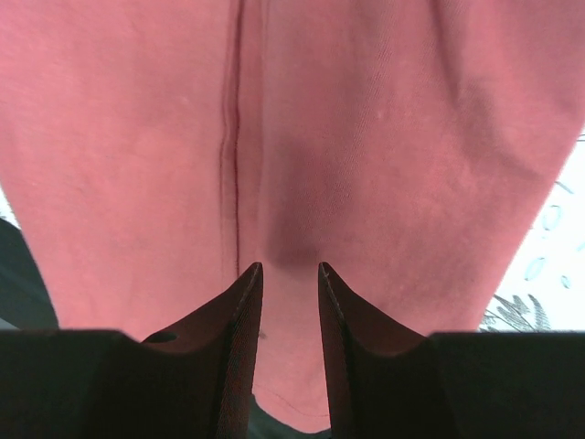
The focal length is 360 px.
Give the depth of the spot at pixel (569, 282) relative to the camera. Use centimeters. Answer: The depth is 14.6 centimeters.
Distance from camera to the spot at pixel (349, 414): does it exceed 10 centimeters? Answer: no
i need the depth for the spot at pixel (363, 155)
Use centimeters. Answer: The depth is 13.3 centimeters.
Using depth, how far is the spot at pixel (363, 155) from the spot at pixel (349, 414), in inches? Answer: 3.6 inches
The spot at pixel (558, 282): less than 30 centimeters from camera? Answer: yes
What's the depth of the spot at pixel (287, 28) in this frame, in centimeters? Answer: Depth: 11.4 centimeters.
